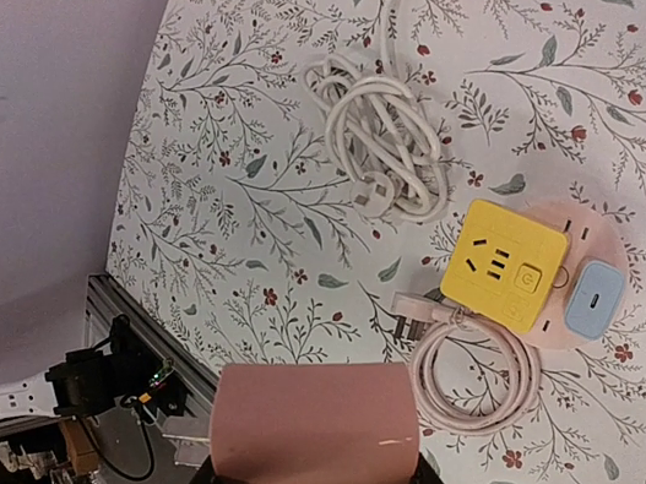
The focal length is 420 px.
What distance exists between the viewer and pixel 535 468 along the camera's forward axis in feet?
0.90

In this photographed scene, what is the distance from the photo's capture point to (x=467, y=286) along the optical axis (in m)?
0.23

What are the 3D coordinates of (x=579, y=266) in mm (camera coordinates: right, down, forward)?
(165, 15, 236)

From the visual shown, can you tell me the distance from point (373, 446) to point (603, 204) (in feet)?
0.86

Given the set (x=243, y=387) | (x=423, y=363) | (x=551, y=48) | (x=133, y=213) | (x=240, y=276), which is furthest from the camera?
(x=133, y=213)

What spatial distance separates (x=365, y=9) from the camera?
35.0 cm

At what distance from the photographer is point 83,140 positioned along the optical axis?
57.1cm

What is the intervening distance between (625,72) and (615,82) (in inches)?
0.46

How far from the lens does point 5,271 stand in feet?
1.76

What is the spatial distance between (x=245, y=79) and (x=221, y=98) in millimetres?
42

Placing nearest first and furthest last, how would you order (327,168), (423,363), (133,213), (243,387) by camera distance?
(243,387)
(423,363)
(327,168)
(133,213)

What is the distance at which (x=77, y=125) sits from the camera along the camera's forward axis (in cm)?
55.3

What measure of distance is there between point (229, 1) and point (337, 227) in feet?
1.06

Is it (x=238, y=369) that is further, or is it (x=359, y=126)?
(x=359, y=126)

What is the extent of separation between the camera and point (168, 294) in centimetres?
52.9

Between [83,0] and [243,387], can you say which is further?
[83,0]

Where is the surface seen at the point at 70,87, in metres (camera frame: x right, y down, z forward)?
(-0.372, -0.233, 0.516)

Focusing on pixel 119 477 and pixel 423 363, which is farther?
pixel 119 477

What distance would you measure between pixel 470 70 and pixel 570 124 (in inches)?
3.54

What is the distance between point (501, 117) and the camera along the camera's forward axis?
28.9 cm

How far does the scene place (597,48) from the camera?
9.49 inches

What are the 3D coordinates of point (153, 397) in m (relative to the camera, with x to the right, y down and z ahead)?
(-0.241, 0.222, 0.537)

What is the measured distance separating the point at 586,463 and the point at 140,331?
1.896ft
